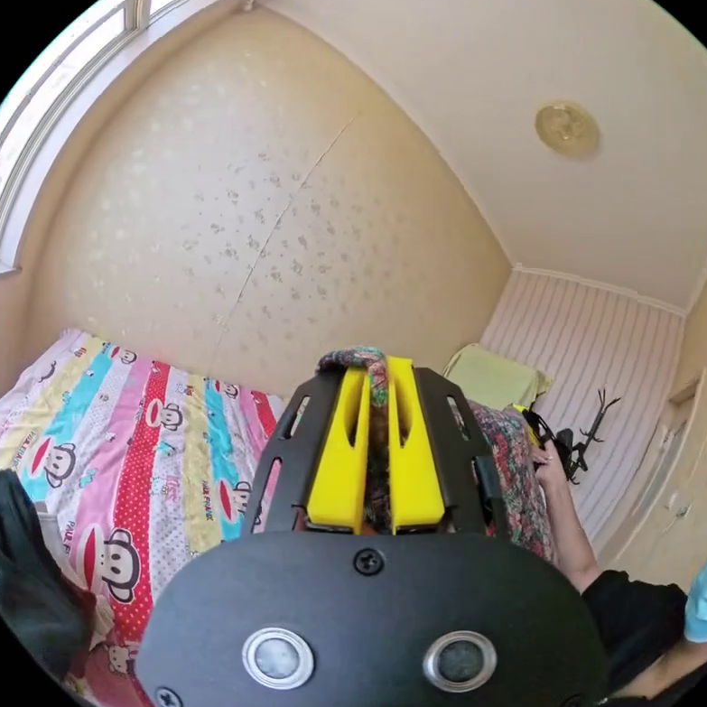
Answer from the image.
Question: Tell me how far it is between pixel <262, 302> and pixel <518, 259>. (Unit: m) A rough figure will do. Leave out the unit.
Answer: 3.1

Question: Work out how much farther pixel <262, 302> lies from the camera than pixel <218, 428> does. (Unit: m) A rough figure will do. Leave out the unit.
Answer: 0.5

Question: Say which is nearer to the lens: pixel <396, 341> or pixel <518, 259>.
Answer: pixel <396, 341>

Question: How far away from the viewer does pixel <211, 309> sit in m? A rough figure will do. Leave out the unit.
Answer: 1.4

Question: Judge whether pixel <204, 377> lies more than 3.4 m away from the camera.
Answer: no

